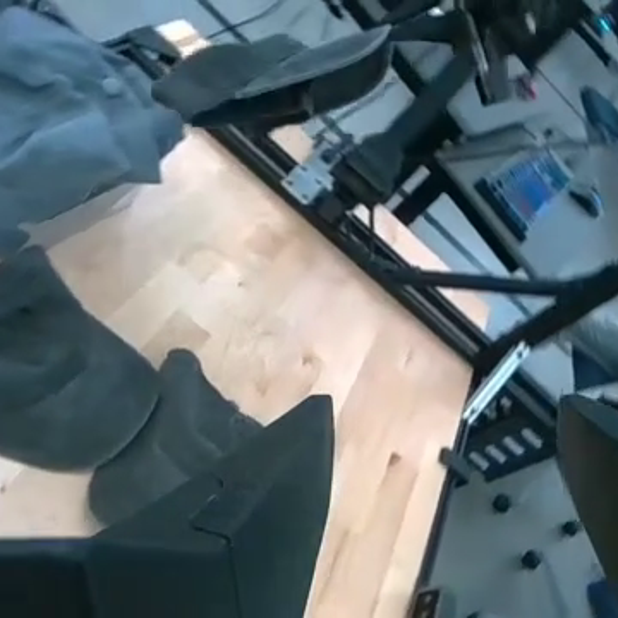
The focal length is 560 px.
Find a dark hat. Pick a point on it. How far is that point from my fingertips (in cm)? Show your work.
Where the fingertips would meet: at (440, 411), depth ≈ 11.0 cm
Dark hat: at (199, 428), depth ≈ 53.7 cm
Forward = object depth - fingertip depth = 53.7 - 11.0 = 42.7 cm
Right of the fingertips ≈ -19.3 cm
Down from the fingertips ≈ 9.1 cm
Distance = sqrt(forward^2 + right^2 + down^2) = sqrt(42.7^2 + (-19.3)^2 + 9.1^2) = 47.7 cm
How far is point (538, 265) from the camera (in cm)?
115.8
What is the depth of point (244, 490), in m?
0.068
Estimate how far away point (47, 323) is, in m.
0.496
